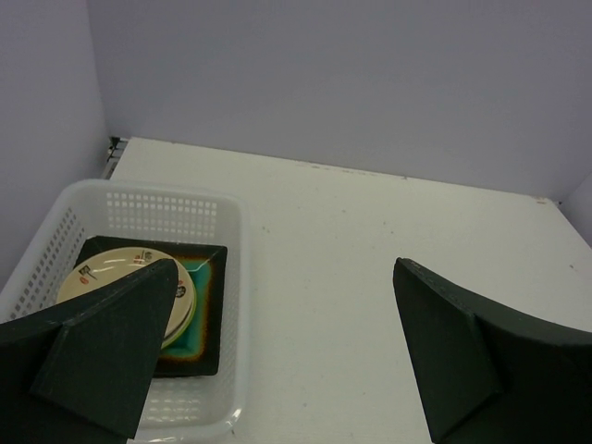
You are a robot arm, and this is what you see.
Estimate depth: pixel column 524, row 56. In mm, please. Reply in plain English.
I'd say 677mm.

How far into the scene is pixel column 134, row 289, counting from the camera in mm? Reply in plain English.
Depth: 113mm.

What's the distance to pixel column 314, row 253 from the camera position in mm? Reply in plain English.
That's 646mm.

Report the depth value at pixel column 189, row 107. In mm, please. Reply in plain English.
The depth is 725mm.

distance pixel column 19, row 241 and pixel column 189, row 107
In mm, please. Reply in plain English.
approx 385mm

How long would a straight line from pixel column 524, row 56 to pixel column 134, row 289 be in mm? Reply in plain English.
~817mm

